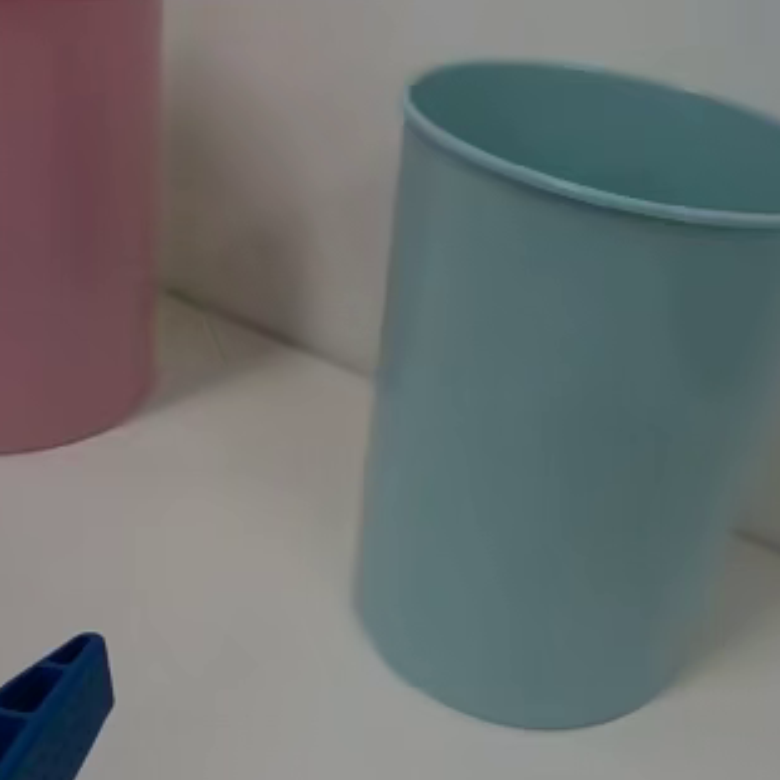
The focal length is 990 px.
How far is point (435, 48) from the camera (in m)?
0.498
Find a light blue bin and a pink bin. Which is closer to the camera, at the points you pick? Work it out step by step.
Light blue bin: at (590, 432), depth ≈ 31.5 cm
Pink bin: at (13, 221), depth ≈ 42.3 cm
Comparison: 31.5 < 42.3
Closer to the camera: light blue bin
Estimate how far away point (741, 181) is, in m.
0.404
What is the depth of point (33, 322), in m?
0.450
